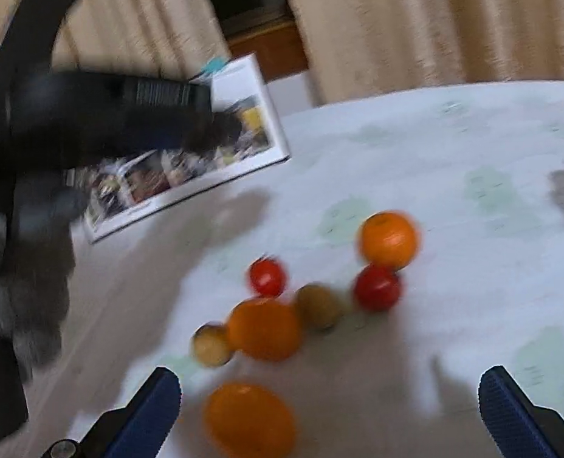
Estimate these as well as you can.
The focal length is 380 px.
**Question:** Camera-to-spot at column 343, row 134 range (inches)? Roughly is fine. Just the number.
**Answer:** 18

**Question:** Which is nearer to us in this shot, the spot at column 436, row 10 or the spot at column 515, row 235?
**Answer:** spot at column 515, row 235

**Question:** Less than 7.6 in from the camera: is that where the spot at column 231, row 169 is?
**Answer:** no

**Question:** whats closer to the camera the spot at column 550, row 370 or the spot at column 314, row 229
**Answer:** spot at column 550, row 370

**Question:** In this picture, how far from the camera is the spot at column 170, row 50 (inches)? Roughly is fine. Just the number.
**Answer:** 27

